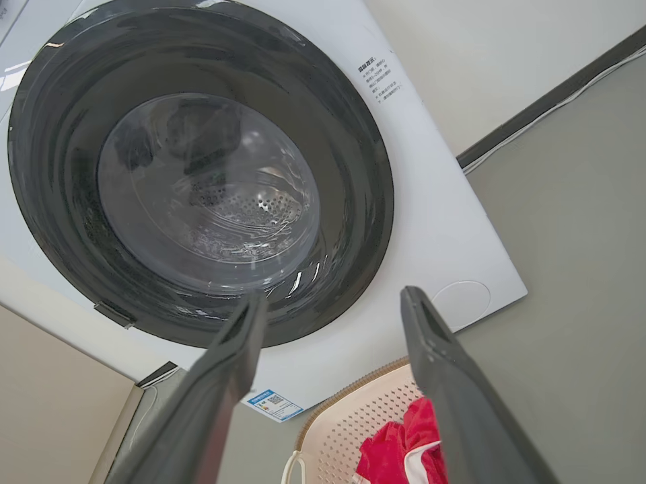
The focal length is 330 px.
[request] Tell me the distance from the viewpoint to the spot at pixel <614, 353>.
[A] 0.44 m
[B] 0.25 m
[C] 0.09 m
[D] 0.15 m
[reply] A
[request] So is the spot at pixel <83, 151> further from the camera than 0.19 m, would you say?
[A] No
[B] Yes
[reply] B
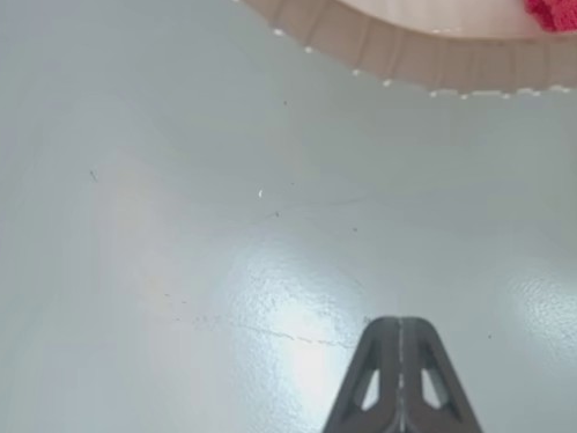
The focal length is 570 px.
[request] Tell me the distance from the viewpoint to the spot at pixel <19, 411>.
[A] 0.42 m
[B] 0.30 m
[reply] B
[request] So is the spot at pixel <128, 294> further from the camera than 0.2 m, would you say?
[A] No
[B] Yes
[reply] B
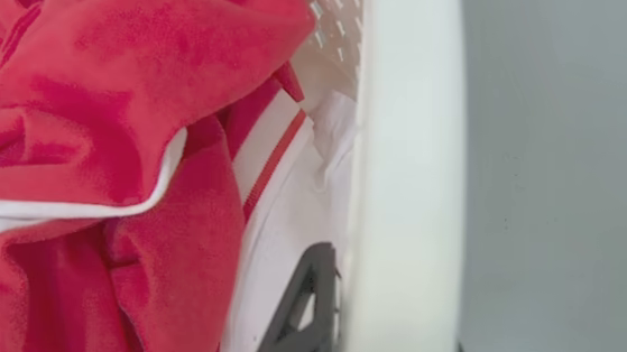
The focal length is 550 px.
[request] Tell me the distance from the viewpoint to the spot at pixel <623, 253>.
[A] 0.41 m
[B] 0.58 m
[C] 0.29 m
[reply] C
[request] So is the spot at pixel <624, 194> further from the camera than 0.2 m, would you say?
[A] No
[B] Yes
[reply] B
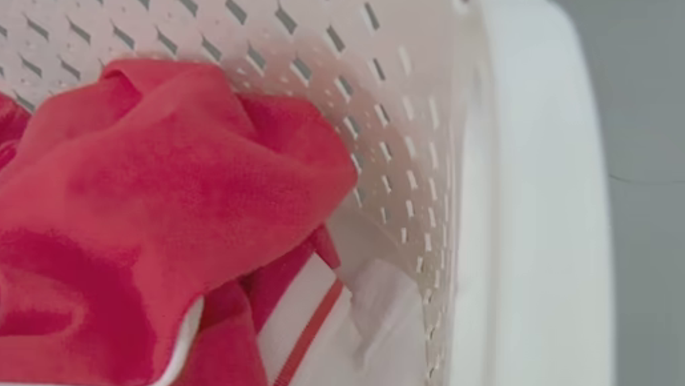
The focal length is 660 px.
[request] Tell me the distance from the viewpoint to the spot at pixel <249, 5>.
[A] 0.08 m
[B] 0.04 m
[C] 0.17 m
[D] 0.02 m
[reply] C
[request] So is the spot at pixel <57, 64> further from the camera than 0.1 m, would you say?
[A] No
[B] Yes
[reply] B
